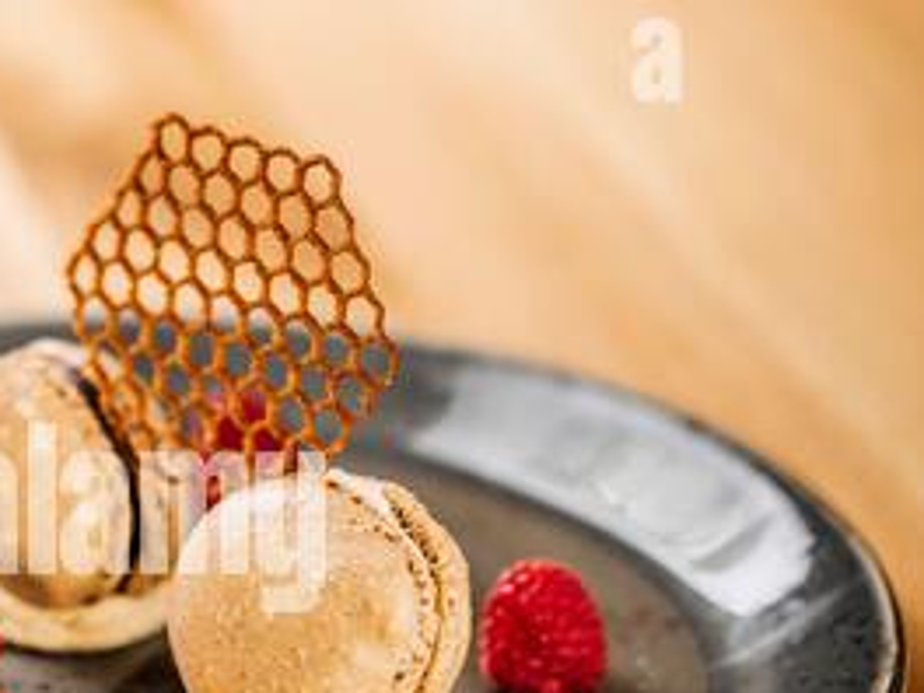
Seen from the camera, the red raspberry at [540, 635] lies at a depth of 54.5 centimetres.
Measured point to point, the macaron at [47, 509] and the beige macaron shell at [341, 628] are 6.9 centimetres apart.
From the viewpoint, the spot at pixel [712, 229] is farther than the spot at pixel [568, 624] by approximately 19.7 centimetres.
The distance separating the spot at pixel [43, 232] and the spot at pixel [712, 229] is roughly 13.7 centimetres.
The beige macaron shell at [341, 628] lies at roughly 52.1 centimetres from the camera.
Seen from the camera, the spot at pixel [43, 232] lies further off than the macaron at [47, 509] by about 17.2 centimetres.
A straight line from the spot at pixel [568, 624] to the red raspberry at [540, 635] would be 0.5 centimetres long.
The distance between the lens and the spot at pixel [789, 355] is 68.6 centimetres.
